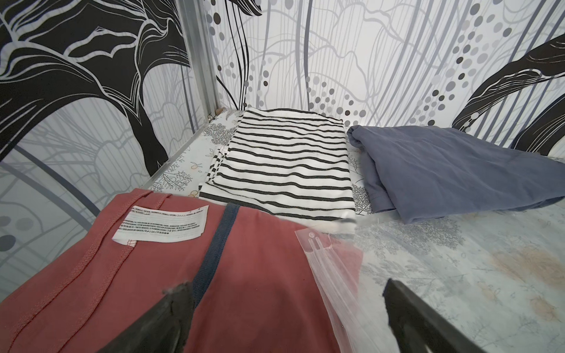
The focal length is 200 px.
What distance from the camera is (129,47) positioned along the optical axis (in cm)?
26.0

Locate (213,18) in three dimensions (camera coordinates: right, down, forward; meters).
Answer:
(-0.129, -0.266, 0.355)

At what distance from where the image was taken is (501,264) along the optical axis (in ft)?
0.703

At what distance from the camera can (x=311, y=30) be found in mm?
338

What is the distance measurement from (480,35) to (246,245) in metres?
0.439

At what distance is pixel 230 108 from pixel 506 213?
50.3 centimetres

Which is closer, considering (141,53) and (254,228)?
(254,228)

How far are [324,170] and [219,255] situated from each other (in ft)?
0.600

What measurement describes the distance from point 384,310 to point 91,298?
0.774 ft

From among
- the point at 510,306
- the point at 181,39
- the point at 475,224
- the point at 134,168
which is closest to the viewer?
the point at 510,306

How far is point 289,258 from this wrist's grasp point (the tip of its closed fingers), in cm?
8.3

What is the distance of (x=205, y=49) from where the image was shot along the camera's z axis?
0.379 m

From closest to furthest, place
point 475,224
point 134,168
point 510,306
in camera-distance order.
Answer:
1. point 510,306
2. point 475,224
3. point 134,168

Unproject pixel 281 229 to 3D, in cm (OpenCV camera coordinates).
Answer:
(-0.4, 4.8, 19.8)

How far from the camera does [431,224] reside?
0.249 meters

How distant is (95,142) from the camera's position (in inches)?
9.34

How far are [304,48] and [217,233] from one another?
0.330 meters

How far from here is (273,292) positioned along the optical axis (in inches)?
6.21

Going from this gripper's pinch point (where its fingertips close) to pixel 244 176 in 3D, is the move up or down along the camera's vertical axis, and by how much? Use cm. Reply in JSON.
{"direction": "up", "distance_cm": 5.1}

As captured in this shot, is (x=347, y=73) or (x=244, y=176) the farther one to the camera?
(x=347, y=73)

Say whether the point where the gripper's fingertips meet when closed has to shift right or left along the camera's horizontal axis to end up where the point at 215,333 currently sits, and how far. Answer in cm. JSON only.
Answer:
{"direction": "left", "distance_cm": 4.8}

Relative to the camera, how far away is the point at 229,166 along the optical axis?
0.286m

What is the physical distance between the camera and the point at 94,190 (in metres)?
0.245

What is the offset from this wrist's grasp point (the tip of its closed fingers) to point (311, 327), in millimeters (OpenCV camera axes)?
(19, 50, 46)

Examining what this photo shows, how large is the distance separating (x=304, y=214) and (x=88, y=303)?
0.196 m

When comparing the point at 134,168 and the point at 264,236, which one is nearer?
the point at 264,236

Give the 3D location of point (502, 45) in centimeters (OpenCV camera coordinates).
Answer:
(33.2, -19.0, 30.3)
